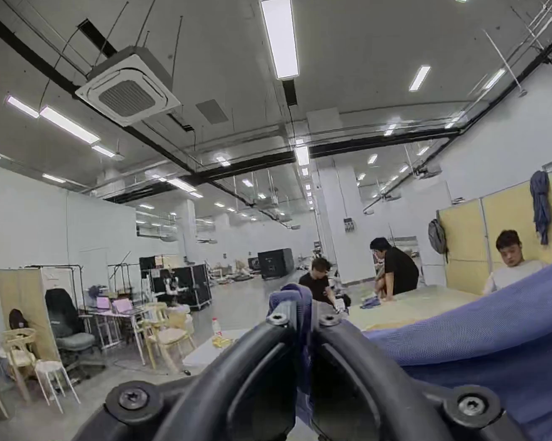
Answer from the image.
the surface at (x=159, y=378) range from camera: 229.3 cm
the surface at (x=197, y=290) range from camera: 622.5 cm
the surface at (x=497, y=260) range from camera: 154.2 cm
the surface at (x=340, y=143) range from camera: 579.1 cm
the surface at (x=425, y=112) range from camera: 604.1 cm
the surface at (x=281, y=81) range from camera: 510.0 cm
